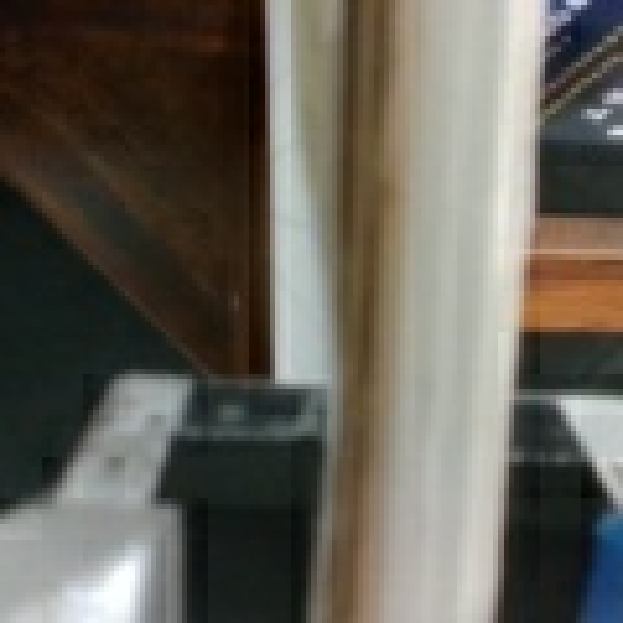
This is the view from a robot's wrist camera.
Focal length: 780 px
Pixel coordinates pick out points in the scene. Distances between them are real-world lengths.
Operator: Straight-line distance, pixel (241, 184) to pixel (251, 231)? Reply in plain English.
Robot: approx 7.6 cm
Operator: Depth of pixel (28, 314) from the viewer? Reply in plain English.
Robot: Roughly 61.4 cm.
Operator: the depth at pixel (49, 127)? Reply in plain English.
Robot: Roughly 36.7 cm from the viewpoint.
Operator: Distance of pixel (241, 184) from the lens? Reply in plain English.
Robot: 37.8 cm, roughly.
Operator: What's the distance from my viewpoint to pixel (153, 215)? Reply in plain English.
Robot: Roughly 37.0 cm.
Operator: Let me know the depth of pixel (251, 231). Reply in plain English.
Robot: Its depth is about 30.9 cm.
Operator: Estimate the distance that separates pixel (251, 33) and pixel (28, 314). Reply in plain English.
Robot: They're about 33.9 cm apart.
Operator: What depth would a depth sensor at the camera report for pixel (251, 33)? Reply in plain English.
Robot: I'd estimate 37.0 cm.
